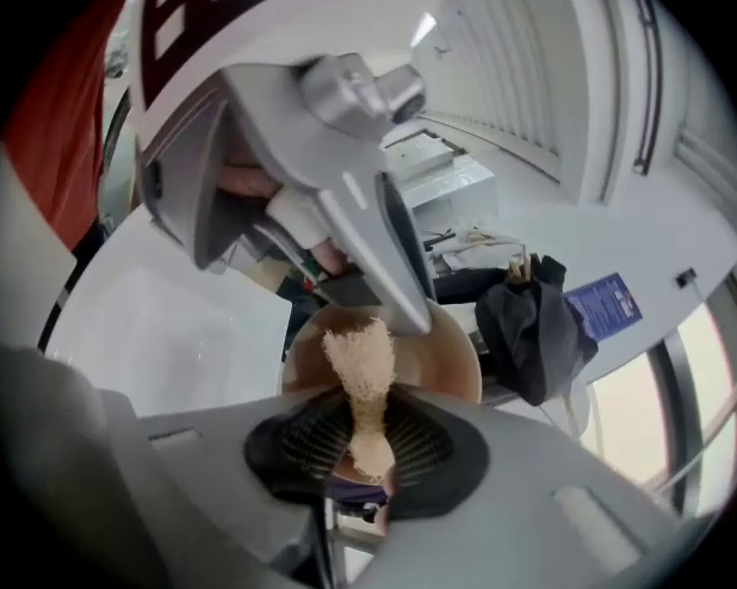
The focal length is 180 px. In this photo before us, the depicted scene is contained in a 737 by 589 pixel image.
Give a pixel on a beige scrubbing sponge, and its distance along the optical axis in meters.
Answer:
[360,361], 0.090 meters

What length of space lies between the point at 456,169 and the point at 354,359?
1.44 meters

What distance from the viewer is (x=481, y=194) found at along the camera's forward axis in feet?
3.02

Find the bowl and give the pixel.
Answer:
[450, 347]

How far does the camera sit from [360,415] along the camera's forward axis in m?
0.09

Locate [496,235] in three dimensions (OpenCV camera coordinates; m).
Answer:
(0.581, -0.269, 0.685)

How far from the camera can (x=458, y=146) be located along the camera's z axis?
2.12 m

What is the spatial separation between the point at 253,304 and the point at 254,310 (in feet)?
0.05

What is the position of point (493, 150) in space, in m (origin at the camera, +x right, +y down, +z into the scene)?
(1.482, -1.727, 1.520)

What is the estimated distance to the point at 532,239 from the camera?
86.5 cm

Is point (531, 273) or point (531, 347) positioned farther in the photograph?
point (531, 273)

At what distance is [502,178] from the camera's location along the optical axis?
1245 mm

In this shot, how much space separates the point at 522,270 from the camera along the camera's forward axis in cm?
48.6

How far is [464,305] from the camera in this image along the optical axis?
0.51 meters

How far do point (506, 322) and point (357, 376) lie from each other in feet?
1.53

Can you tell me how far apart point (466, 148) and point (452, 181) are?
172.9 cm

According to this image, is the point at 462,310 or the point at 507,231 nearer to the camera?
the point at 462,310

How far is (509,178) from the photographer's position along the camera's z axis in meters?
1.20

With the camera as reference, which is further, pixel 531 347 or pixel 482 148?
pixel 482 148
